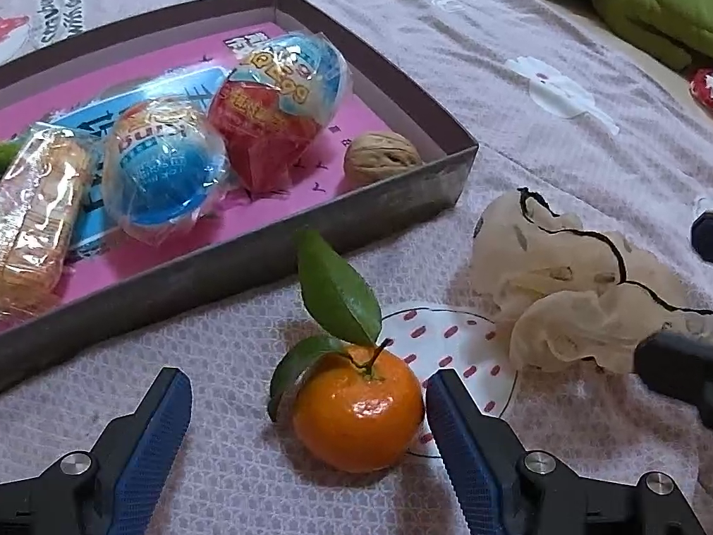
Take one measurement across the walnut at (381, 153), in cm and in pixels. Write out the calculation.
Real span ≈ 3.1 cm
Opposite edges: (343, 167), (411, 143)
Span in the image = √((411 − 343)² + (167 − 143)²) = 72 px
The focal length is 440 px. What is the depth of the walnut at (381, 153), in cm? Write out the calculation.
Distance from the camera = focal length × real span / span in the image = 440 × 3.1 / 72 = 18.9 cm
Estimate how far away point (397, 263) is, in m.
0.175
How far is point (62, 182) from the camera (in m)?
0.162
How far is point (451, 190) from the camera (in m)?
0.190
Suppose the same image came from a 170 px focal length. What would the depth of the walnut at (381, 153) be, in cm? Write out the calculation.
Distance from the camera = focal length × real span / span in the image = 170 × 3.1 / 72 = 7.3 cm
